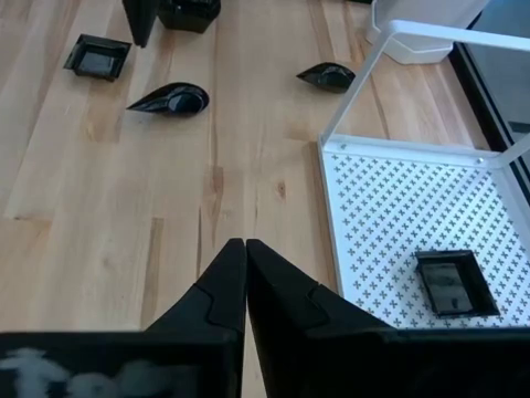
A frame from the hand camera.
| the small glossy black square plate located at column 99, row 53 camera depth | 0.422 meters |
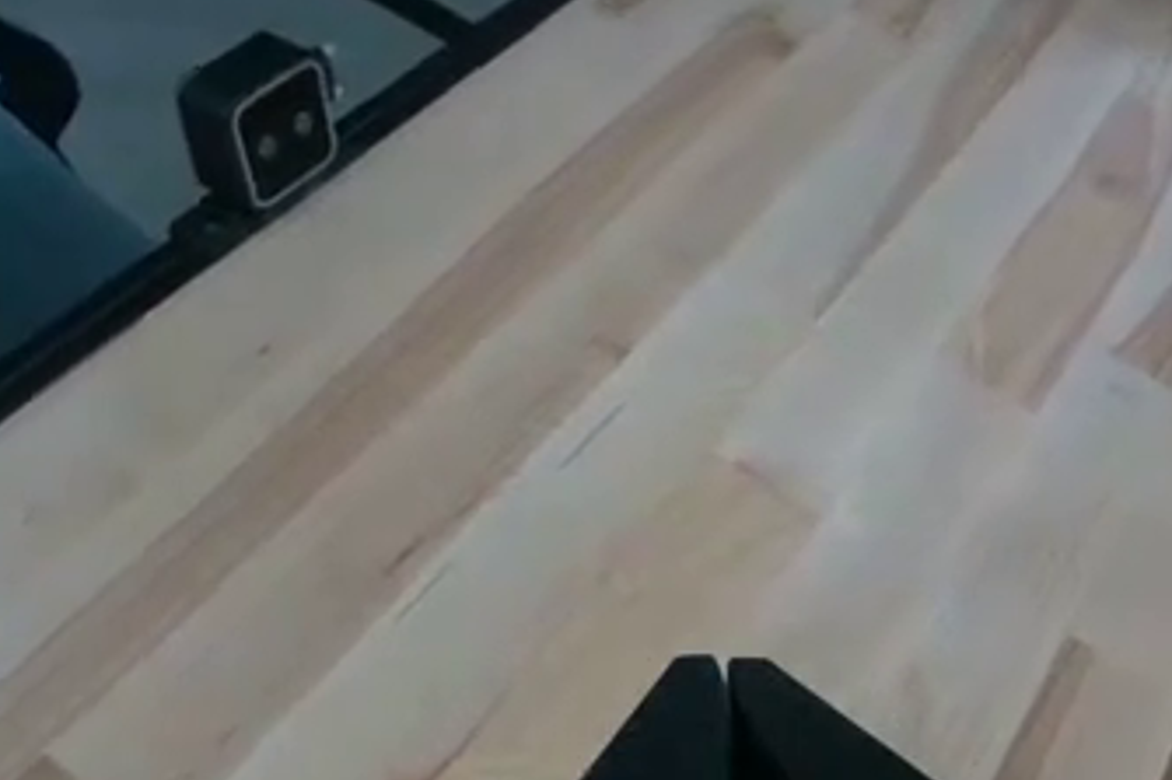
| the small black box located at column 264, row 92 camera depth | 0.385 meters |
